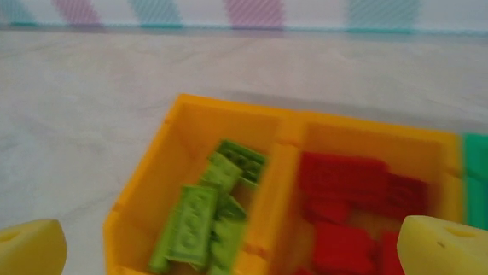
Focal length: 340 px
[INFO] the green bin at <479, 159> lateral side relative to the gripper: right
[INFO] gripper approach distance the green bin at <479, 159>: 0.123 m
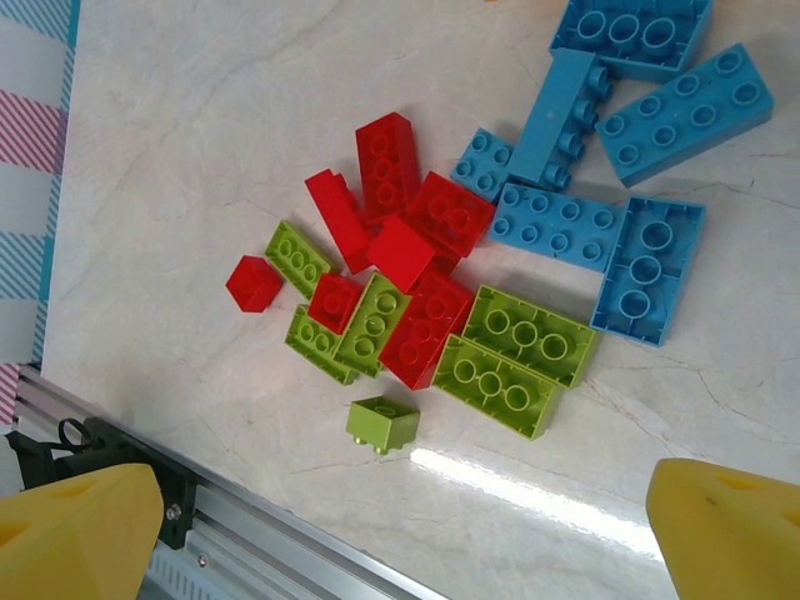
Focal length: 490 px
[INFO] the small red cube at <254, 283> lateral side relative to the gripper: left
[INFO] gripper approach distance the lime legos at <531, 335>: 0.156 m
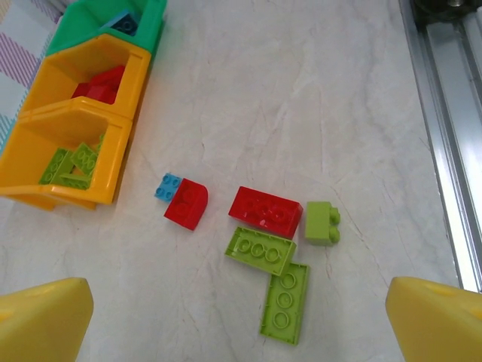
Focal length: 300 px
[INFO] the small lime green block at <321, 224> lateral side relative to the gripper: right
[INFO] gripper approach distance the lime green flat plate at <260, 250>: 0.149 m
